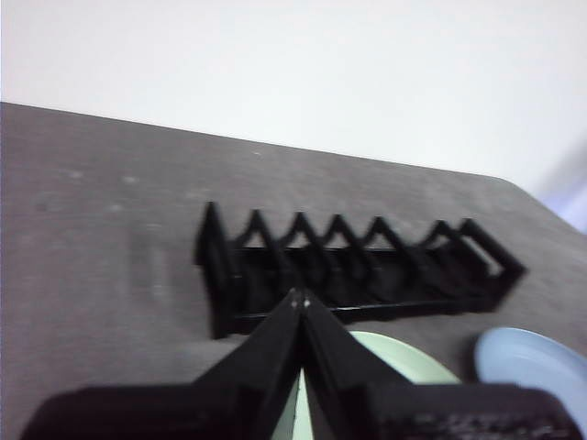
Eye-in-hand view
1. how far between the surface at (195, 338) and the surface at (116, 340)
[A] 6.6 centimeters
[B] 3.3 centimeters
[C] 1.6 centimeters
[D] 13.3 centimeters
A
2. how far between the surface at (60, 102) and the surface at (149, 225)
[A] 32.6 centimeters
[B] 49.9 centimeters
A
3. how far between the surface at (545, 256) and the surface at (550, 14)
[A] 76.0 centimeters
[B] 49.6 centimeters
B
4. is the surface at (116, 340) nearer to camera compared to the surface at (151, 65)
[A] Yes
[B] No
A
